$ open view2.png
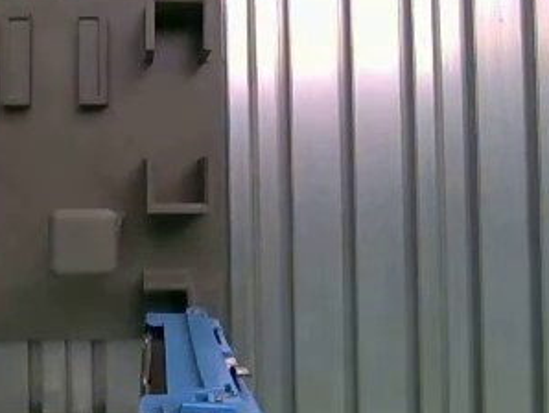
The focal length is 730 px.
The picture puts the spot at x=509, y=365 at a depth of 495 mm.
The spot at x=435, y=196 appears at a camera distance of 483 mm.
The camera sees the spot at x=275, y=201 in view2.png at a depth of 465 mm.
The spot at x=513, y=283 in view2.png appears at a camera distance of 494 mm.
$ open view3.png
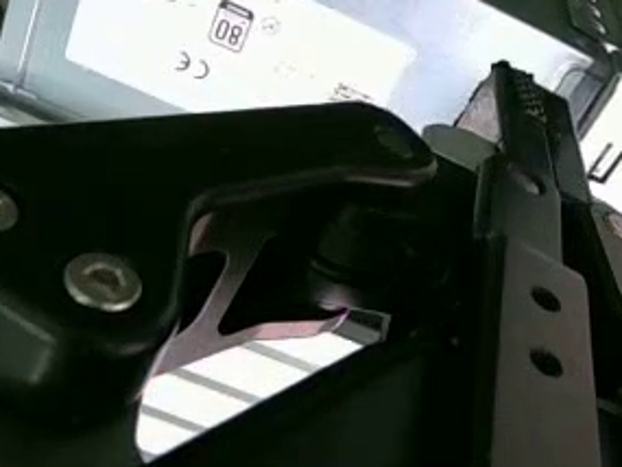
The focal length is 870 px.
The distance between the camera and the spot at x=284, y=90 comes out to 220 mm.
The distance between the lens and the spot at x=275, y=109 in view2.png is 464 mm.
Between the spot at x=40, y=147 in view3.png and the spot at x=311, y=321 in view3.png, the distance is 40 mm.
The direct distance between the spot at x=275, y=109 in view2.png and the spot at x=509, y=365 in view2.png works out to 220 mm.
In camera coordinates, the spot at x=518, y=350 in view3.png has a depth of 81 mm.
